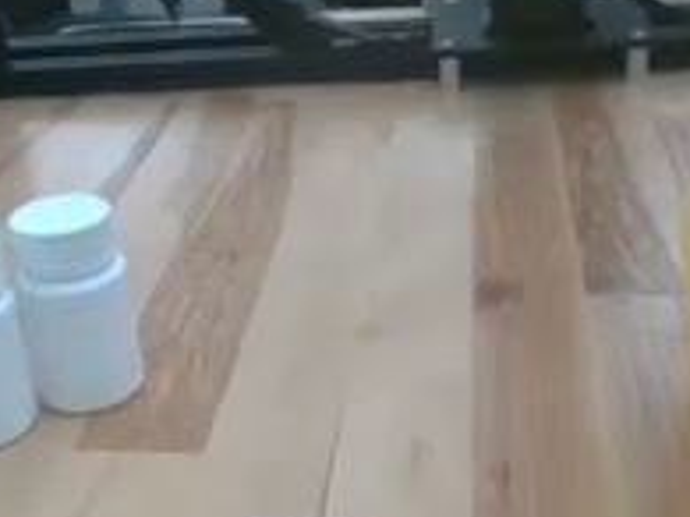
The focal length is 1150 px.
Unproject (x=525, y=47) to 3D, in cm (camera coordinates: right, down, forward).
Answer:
(10.3, -12.3, 71.5)

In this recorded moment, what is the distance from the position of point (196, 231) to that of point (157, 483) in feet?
0.662

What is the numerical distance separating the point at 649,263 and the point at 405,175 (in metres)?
0.148

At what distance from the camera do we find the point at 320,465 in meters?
0.370

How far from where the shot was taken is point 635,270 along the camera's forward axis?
484 mm

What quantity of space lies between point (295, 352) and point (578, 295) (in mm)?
116

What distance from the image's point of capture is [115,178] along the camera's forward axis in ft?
2.019

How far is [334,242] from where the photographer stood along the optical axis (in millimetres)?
525

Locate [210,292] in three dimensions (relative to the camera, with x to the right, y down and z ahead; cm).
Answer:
(-5.8, 1.5, 48.6)

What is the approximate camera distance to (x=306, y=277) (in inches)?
19.38

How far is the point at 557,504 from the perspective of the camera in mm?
348

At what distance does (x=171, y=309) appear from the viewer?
0.474 meters

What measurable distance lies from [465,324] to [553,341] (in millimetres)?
34

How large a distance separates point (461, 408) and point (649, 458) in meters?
0.063

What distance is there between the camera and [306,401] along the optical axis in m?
0.404

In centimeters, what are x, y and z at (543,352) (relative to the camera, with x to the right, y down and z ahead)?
(7.0, 3.5, 42.9)

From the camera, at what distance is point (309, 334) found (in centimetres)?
45.0
